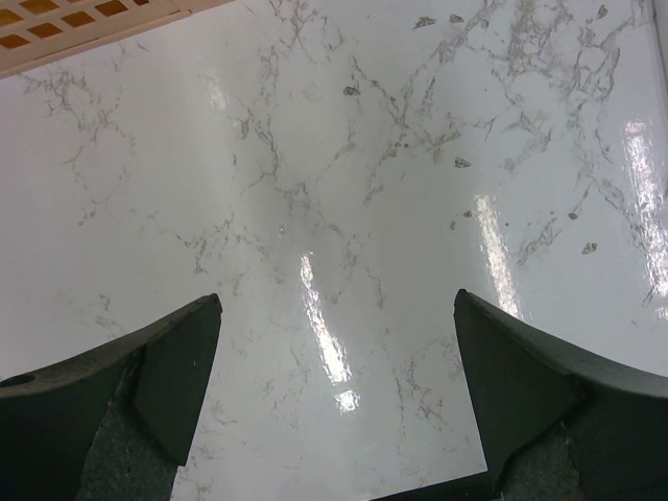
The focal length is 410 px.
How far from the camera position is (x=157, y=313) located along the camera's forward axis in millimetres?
281

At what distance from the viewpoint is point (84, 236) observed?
0.275 meters

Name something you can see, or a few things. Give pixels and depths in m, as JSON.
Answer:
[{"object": "peach organiser", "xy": [72, 26], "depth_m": 0.237}]

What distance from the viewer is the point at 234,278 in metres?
0.277

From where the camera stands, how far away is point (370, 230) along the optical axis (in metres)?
0.273

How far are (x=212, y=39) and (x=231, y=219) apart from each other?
116mm

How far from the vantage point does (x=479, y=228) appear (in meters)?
0.272

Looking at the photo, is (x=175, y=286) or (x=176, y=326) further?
(x=175, y=286)

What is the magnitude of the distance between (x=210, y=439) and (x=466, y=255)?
0.222m

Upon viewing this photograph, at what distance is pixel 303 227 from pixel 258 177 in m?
0.044

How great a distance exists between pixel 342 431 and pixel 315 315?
0.087 meters

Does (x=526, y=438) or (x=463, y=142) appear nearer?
(x=526, y=438)

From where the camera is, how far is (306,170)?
269 millimetres

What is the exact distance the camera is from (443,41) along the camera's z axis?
259 mm

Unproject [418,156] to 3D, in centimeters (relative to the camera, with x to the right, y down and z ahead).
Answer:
(5.1, -6.3, 26.7)

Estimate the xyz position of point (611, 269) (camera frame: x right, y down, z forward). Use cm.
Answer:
(18.4, 1.2, 27.4)

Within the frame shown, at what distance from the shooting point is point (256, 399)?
28.7 centimetres

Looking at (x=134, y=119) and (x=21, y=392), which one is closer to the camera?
(x=21, y=392)
